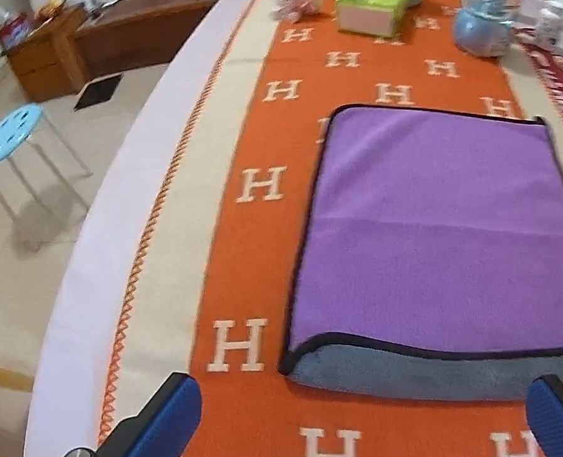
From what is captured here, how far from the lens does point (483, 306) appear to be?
0.864 feet

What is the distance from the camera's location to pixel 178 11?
1603mm

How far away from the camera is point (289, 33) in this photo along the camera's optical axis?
1.801ft

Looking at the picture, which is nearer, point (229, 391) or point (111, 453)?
point (111, 453)

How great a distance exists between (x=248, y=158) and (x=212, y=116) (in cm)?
9.3

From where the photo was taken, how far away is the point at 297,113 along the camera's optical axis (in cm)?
42.4

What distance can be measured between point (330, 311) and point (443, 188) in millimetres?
159

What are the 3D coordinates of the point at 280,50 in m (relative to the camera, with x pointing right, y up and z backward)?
(-0.011, 0.253, -0.516)

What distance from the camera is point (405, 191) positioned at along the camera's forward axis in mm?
336

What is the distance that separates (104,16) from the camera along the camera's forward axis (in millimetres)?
1735

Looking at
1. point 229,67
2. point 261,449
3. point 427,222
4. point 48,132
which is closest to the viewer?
point 261,449

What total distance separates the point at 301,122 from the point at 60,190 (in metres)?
1.41

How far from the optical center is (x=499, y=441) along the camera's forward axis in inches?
8.14

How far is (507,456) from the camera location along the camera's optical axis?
19.9 cm

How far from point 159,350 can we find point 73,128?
180.0cm

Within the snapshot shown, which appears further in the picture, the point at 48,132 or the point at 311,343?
the point at 48,132

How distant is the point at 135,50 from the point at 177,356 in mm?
1972

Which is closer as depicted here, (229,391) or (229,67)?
(229,391)

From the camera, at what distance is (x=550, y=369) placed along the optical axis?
215mm

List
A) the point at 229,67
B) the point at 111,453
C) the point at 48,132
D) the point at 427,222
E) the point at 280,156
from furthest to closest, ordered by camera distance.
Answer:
the point at 48,132
the point at 229,67
the point at 280,156
the point at 427,222
the point at 111,453

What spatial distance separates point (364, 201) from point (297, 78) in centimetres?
21.9

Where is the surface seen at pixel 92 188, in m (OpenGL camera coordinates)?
(-0.755, 0.171, -1.407)

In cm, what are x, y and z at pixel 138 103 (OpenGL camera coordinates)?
(-69.4, 59.0, -169.4)
